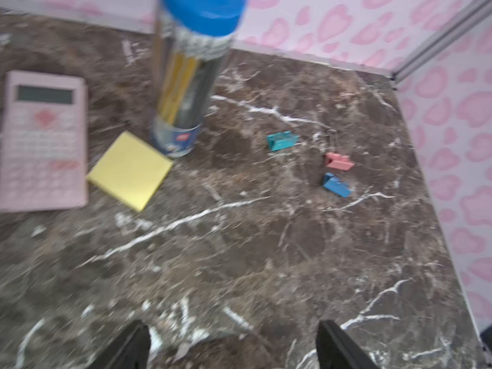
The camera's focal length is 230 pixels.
| fingertip-to-pink calculator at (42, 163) displacement (inches; positive means right and up and forward) | (-9, +0, +8) |
| finger-to-blue lid gap (inches) | 7 |
| side shift to align with the pink clip at (338, 161) (inches; positive means right) | +8 |
| the pink clip at (338, 161) depth along approach from fingertips (inches) | 14 |
